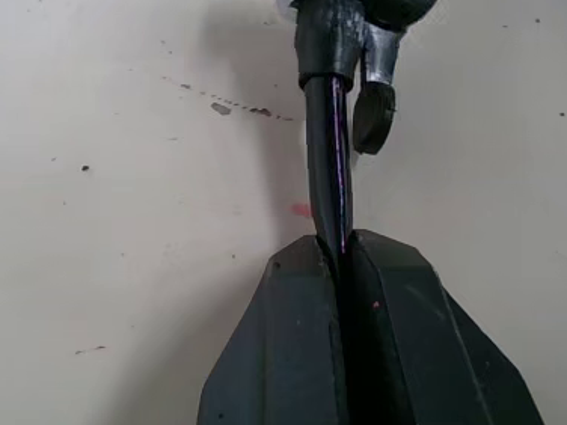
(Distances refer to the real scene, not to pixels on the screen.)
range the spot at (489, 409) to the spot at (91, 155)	8cm.
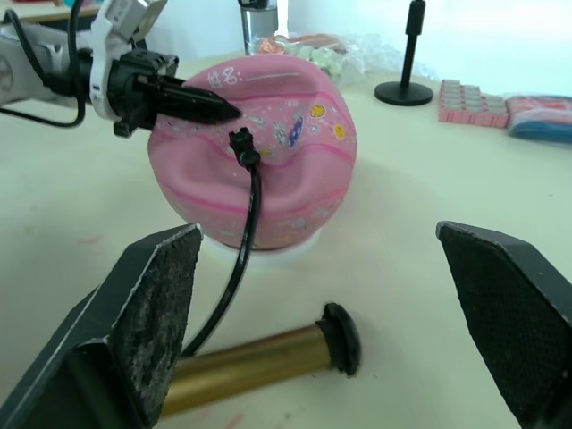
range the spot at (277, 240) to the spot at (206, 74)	15cm.
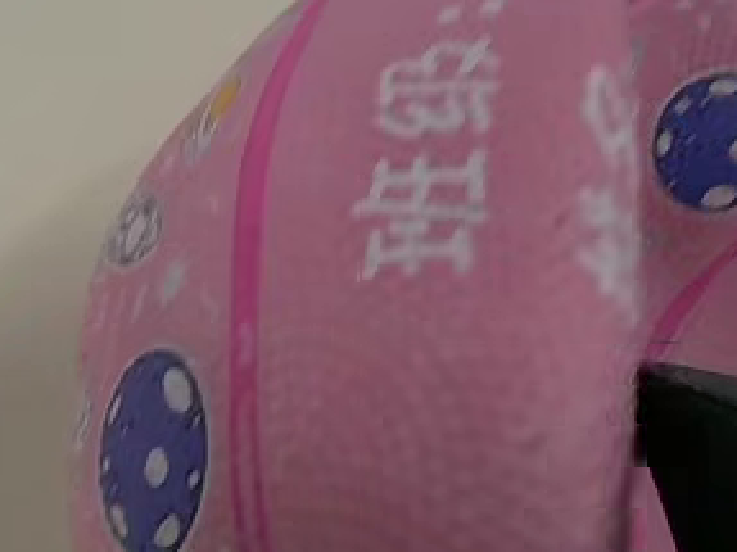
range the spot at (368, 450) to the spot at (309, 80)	4cm.
